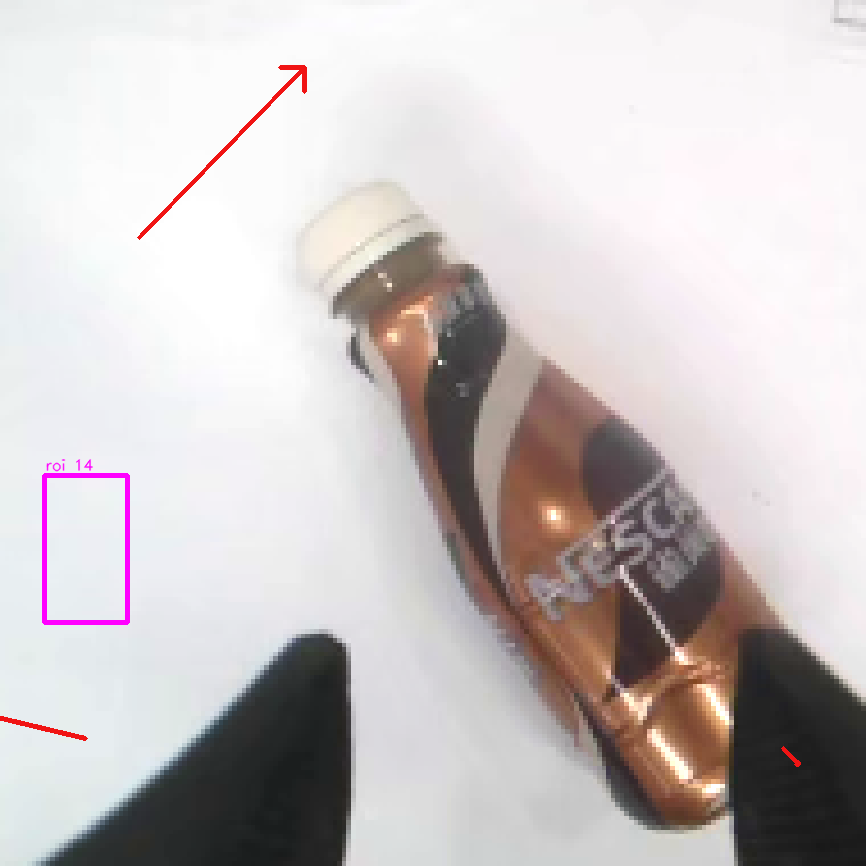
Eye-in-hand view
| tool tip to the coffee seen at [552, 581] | 127 mm |
